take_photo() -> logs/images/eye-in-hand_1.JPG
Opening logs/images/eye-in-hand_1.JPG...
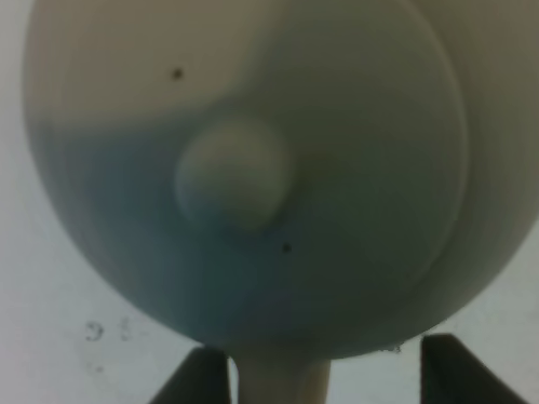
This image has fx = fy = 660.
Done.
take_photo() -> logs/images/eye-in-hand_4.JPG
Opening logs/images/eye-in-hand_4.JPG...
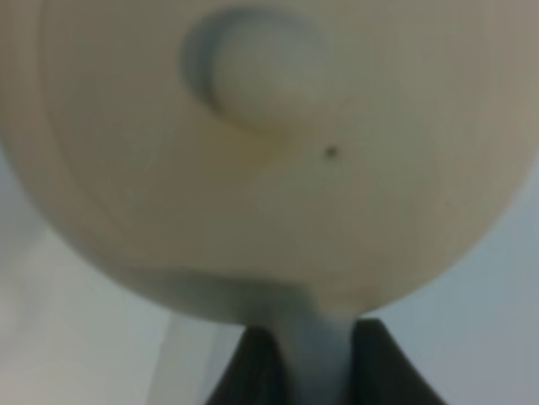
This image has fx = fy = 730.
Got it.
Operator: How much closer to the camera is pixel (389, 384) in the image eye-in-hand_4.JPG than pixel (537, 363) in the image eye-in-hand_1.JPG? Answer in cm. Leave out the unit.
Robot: 6.9
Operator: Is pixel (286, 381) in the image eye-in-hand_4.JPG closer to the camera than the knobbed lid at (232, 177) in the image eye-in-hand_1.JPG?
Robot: No
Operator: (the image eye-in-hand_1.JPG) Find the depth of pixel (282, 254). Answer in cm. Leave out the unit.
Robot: 9.1
